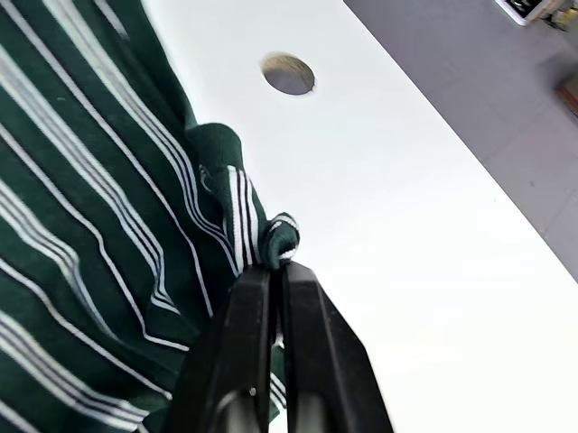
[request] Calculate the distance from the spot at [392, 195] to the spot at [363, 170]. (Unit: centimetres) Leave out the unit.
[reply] 3.2
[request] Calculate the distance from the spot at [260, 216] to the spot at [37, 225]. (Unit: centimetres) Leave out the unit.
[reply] 11.5
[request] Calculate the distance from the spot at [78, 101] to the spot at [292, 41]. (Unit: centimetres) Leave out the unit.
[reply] 18.8
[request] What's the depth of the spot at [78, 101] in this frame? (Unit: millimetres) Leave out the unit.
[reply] 166
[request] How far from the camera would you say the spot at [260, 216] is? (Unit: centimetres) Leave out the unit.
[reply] 10.3
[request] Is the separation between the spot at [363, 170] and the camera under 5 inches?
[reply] no
